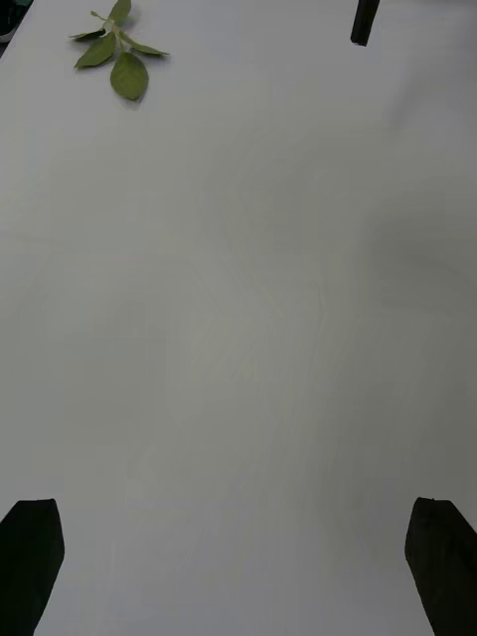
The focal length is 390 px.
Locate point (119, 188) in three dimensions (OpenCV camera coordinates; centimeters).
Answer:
(-11.6, -13.0, 38.7)

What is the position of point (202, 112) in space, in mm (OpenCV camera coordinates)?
(-37, -223, 420)

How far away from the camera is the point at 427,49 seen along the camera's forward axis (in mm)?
452

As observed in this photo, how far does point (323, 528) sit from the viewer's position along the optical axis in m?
0.282

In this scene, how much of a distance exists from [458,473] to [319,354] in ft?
0.450

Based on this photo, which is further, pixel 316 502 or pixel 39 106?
pixel 39 106

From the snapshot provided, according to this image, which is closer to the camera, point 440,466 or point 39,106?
point 440,466

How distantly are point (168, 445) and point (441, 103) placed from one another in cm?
45.1

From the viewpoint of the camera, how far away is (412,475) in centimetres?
29.3

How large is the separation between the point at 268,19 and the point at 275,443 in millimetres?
494

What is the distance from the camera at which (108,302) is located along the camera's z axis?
1.133 feet

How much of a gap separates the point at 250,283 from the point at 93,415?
0.565 feet

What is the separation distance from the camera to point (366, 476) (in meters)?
0.294

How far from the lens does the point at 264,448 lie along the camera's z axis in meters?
0.302

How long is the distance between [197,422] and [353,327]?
0.153m

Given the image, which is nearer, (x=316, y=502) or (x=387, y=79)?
(x=316, y=502)

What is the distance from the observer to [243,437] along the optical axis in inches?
11.99

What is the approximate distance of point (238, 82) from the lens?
43.5 centimetres

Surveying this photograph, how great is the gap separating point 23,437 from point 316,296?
26.8 centimetres

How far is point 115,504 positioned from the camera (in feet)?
0.950

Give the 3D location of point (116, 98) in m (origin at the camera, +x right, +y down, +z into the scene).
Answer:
(-0.133, -0.244, 0.429)
